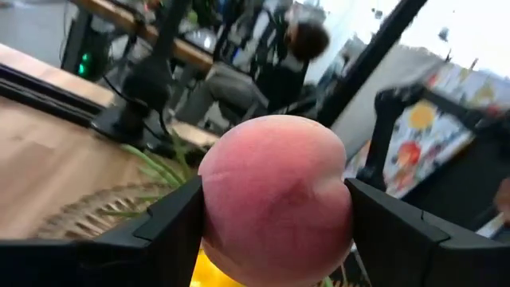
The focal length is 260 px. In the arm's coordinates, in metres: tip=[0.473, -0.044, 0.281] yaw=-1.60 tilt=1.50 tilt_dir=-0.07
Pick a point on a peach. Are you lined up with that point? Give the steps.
Peach: pixel (276, 242)
Spot straight below the gripper: (280, 190)
Offset right in the image ≈ -0.003 m
Offset up in the image ≈ -0.029 m
Image right, in the arm's axes = (cos(yaw), sin(yaw)) = (cos(-1.60), sin(-1.60)) = (-0.029, -1.000)
Image up, in the arm's axes = (-sin(yaw), cos(yaw)) = (1.000, -0.029)
Move = offset right × image right + offset up × image up = -0.003 × (-0.029, -1.000) + (-0.029) × (1.000, -0.029) = (-0.029, 0.004) m
Target = tip + move = (0.473, -0.044) + (-0.029, 0.004) = (0.444, -0.040) m
Distance to move = √((-0.029)² + 0.004²) = 0.029 m
Lined up (within 0.02 m)? 0.029 ≥ 0.02, so no
